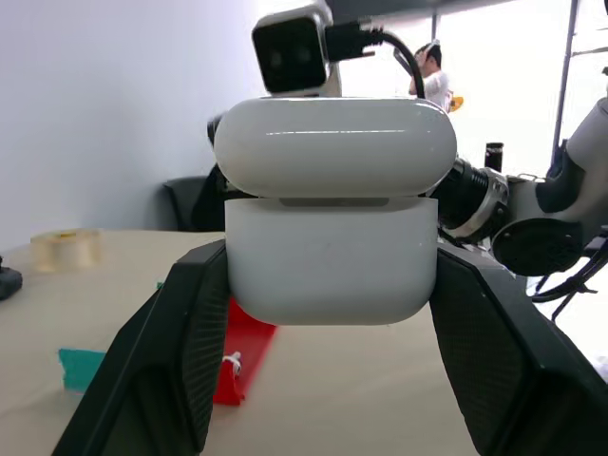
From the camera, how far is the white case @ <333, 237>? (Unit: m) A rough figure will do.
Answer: 0.08 meters
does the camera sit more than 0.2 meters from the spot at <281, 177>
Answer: no
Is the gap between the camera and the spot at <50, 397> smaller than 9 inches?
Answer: no
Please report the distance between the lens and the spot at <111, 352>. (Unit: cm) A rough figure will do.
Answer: 6 centimeters
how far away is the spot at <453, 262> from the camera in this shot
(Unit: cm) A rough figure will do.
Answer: 8 centimeters
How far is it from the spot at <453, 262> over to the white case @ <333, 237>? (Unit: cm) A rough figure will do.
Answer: 3 centimeters
